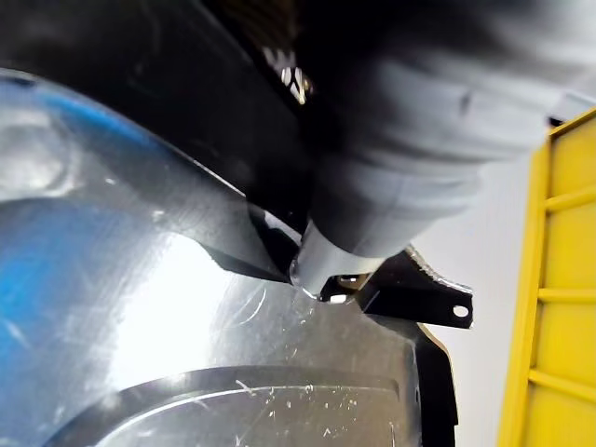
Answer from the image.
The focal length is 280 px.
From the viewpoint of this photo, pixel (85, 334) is 9.1 cm away.
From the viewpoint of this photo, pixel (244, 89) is 8.8 cm away.
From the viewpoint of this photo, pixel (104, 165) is 9.7 cm away.
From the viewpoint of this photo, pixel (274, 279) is 13.0 cm away.
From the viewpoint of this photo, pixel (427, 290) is 10.6 cm away.
